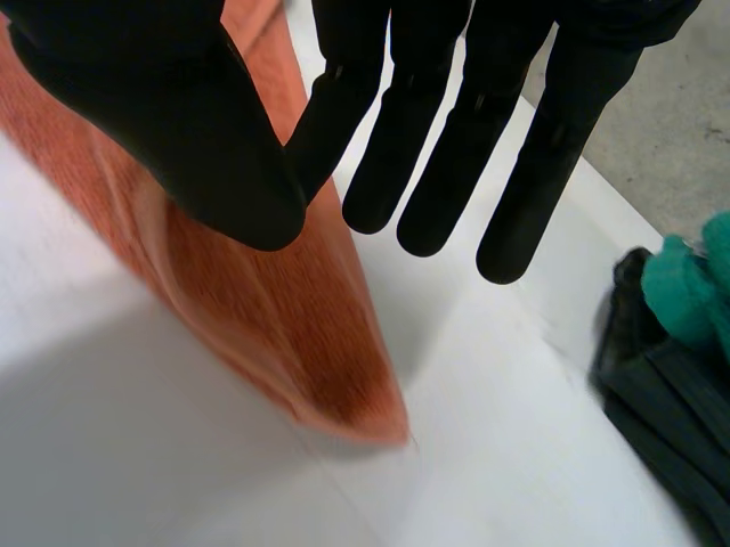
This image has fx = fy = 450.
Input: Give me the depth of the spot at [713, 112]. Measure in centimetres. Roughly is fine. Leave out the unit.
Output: 47
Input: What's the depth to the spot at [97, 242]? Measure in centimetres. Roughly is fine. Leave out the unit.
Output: 15
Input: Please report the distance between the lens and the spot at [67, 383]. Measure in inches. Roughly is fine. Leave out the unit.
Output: 5
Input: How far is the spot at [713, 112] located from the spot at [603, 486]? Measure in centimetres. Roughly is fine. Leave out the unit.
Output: 44
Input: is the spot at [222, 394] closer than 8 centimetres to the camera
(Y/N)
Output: N
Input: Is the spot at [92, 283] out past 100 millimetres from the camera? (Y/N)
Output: Y
